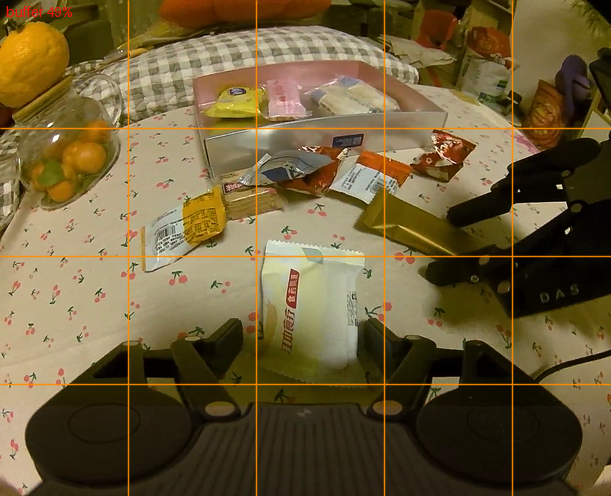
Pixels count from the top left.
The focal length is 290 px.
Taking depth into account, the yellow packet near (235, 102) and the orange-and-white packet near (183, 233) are nineteen centimetres apart.
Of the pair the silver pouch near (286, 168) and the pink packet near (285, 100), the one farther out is the pink packet.
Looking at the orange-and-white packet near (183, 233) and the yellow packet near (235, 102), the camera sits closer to the orange-and-white packet.
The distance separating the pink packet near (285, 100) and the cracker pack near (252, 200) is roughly fifteen centimetres.
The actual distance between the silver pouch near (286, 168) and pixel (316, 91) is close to twenty-two centimetres.
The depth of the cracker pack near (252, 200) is twenty centimetres.
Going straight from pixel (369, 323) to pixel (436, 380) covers six centimetres.
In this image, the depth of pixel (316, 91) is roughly thirty-three centimetres.
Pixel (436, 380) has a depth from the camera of fourteen centimetres.
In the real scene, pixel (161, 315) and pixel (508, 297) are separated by twenty centimetres, point to point.
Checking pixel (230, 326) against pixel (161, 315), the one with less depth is pixel (230, 326).
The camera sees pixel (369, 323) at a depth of fourteen centimetres.
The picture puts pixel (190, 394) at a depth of seven centimetres.
